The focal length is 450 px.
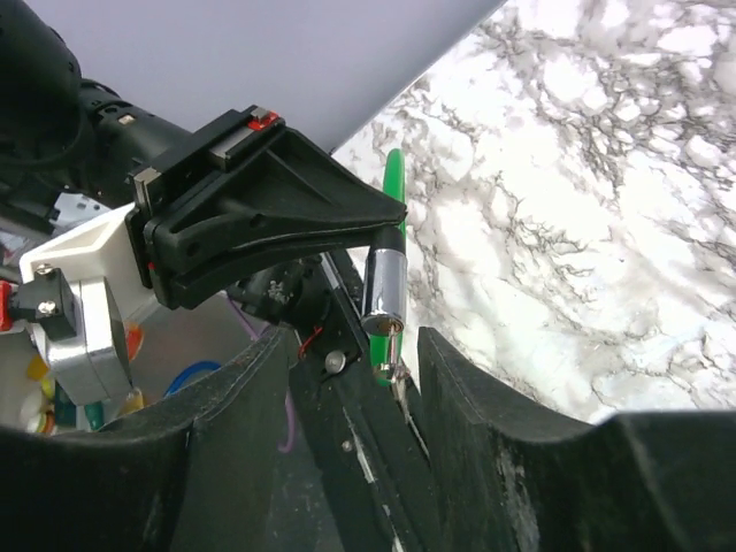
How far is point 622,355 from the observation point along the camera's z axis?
398 mm

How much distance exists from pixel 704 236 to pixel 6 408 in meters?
2.837

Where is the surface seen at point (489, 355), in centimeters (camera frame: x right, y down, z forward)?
(12.2, 8.0, 46.4)

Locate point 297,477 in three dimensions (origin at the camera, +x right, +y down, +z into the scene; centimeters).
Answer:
(-8.7, 23.4, 52.8)

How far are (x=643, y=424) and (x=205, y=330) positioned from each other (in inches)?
29.63

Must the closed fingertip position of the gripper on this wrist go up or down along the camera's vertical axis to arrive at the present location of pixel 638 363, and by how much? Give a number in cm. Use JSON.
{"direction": "down", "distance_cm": 5.5}

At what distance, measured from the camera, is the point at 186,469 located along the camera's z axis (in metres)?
0.062

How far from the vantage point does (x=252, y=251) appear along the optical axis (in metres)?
0.227

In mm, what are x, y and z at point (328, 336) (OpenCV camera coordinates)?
(-55, 75, 584)

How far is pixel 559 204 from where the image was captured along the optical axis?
487 mm

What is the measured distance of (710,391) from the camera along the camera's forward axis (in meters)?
0.355

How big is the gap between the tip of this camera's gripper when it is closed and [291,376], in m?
0.467

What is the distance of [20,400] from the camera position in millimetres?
2275

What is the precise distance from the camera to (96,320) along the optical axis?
174mm

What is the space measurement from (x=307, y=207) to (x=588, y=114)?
42.4 cm

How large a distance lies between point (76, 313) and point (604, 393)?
0.399 m

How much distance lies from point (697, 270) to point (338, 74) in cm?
54.8

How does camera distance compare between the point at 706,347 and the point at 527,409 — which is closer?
the point at 527,409

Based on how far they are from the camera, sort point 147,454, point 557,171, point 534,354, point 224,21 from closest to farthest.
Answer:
point 147,454, point 534,354, point 557,171, point 224,21

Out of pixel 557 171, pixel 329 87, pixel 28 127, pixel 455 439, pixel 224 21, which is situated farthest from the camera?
pixel 329 87

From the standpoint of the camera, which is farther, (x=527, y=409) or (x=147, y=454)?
(x=527, y=409)

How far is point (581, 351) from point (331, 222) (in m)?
0.303

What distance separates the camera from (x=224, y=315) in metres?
0.715

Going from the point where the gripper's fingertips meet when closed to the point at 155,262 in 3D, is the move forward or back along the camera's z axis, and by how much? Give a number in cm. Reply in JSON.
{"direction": "forward", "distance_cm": 5.1}

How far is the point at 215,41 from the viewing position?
23.54 inches

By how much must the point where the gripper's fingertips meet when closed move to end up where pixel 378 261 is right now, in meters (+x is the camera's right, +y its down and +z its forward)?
(0.010, -0.028, 0.076)

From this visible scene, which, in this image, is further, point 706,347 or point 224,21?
point 224,21
